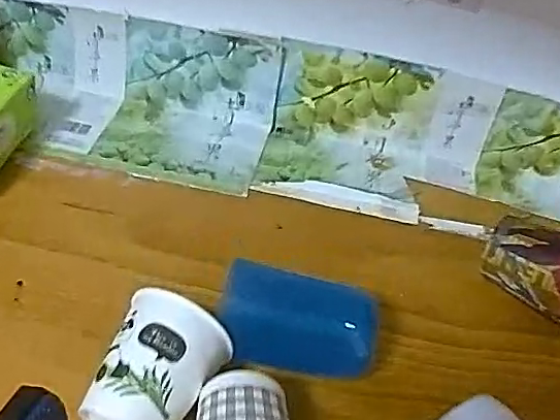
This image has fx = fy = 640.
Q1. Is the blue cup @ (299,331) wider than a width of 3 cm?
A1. Yes

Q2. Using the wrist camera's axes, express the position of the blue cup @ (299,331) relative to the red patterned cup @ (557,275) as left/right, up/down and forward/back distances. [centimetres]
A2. 19.2 cm left, then 2.8 cm down, then 6.1 cm back

